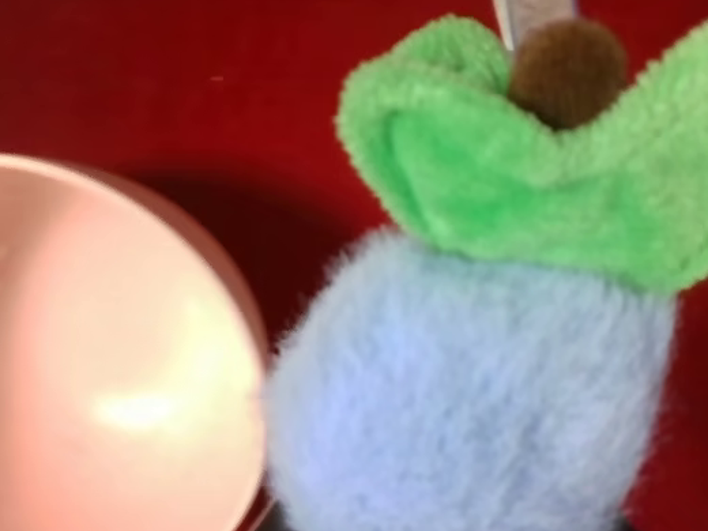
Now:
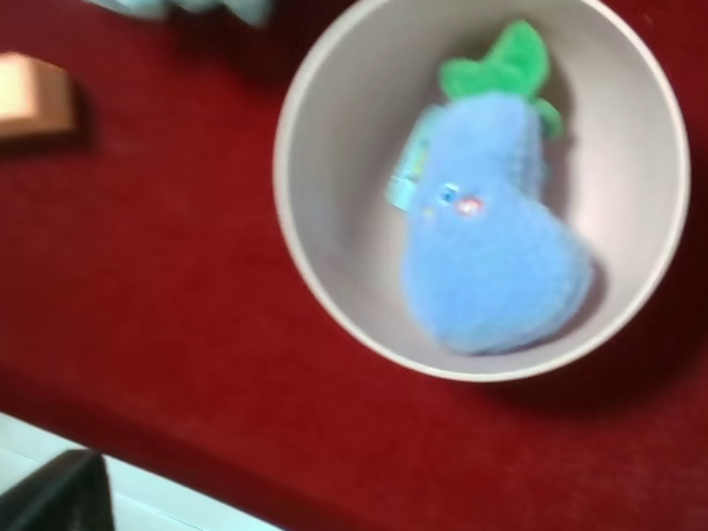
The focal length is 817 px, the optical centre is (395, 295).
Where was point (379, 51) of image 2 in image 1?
out of view
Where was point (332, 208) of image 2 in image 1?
out of view
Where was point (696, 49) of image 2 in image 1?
[300, 114]
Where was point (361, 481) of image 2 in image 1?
out of view
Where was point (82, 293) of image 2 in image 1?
out of view
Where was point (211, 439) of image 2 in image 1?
out of view
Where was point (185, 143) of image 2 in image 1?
out of view
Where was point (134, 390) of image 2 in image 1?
out of view
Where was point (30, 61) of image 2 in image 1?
out of view
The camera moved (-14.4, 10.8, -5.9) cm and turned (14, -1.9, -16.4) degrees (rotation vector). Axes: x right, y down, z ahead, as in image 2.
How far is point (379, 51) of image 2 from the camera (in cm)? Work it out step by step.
Same point in image 1: out of view, so can't triangulate
Depth ≈ 32.6 cm
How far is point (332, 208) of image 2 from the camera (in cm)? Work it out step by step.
Same point in image 1: out of view, so can't triangulate
Depth ≈ 34.5 cm
